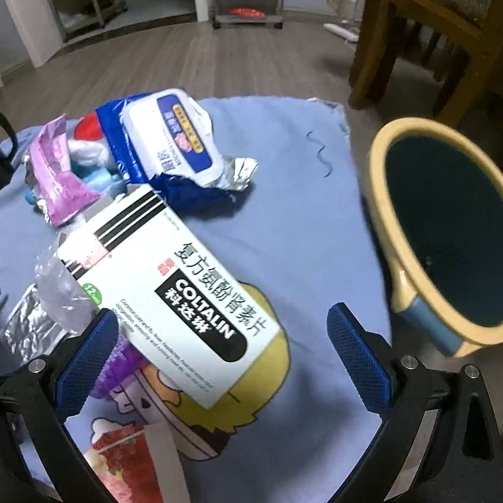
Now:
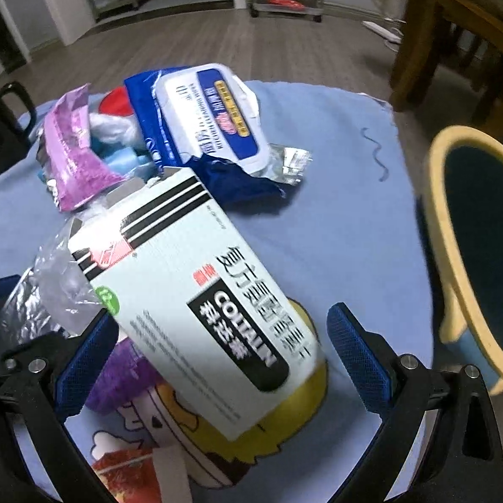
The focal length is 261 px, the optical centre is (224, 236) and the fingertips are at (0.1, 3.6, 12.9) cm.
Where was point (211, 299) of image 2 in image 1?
[173, 286]
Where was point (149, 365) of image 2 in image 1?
[133, 347]
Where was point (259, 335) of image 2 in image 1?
[217, 313]
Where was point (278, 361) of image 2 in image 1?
[236, 334]
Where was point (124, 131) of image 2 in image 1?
[98, 154]
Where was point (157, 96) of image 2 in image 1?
[124, 123]
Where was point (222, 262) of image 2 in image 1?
[179, 256]
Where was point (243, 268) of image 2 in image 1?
[197, 259]
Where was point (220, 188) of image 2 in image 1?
[179, 198]
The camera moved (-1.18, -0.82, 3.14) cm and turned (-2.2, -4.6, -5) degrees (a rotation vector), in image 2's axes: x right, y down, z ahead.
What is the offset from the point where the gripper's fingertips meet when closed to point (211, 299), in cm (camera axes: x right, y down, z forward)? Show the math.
Same point in image 1: (173, 286)
Lens distortion: small
Corrected for the turn = (173, 286) rotated by (2.2, 4.6, 5) degrees = (191, 271)
Parallax in y = 271 - 299 = -28 px
Pixels from centre = 271 - 236 = 35 px
Depth = (focal length × move down - pixels from centre × move ahead) / parallax = (261 × (-0.82) - 35 × 3.14) / (-28) = (-214.02 - 109.9) / (-28) = -323.92 / (-28) = 11.6 cm
Right of the camera = (x - centre x) × depth / focal length = (211 - 224) × 11.6 / 261 = -0.6 cm
Down from the camera = (y - centre y) × depth / focal length = (299 - 236) × 11.6 / 261 = 2.8 cm
From the fingertips = (right, down, depth) - fingertips = (-0.6, 2.8, 11.6) - (0.1, 3.6, 12.9) = (-0.7, -0.8, -1.3) cm
Would closing now pinch that exact spot? maybe
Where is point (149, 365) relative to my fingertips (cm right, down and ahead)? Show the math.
Same point in image 1: (133, 347)
Lens distortion: noticeable, but triangulation still works here
Corrected for the turn = (133, 347) rotated by (2.2, 4.6, 5) degrees = (149, 326)
Parallax in y = 326 - 365 = -39 px
Pixels from centre = 326 - 236 = 90 px
Depth = (focal length × move down - pixels from centre × move ahead) / parallax = (261 × (-0.82) - 90 × 3.14) / (-39) = (-214.02 - 282.6) / (-39) = -496.62 / (-39) = 12.7 cm
Right of the camera ≈ -4.1 cm
Down from the camera ≈ 7.1 cm
From the fingertips = (right, down, depth) - fingertips = (-4.1, 7.1, 12.7) - (0.1, 3.6, 12.9) = (-4.2, 3.5, -0.2) cm
Would closing now pinch that exact spot? no
